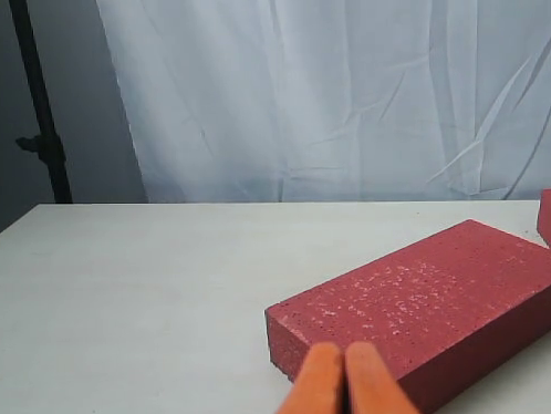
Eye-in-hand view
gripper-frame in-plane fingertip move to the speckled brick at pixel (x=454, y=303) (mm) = right: 84, down: 113
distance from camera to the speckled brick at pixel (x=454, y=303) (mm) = 403
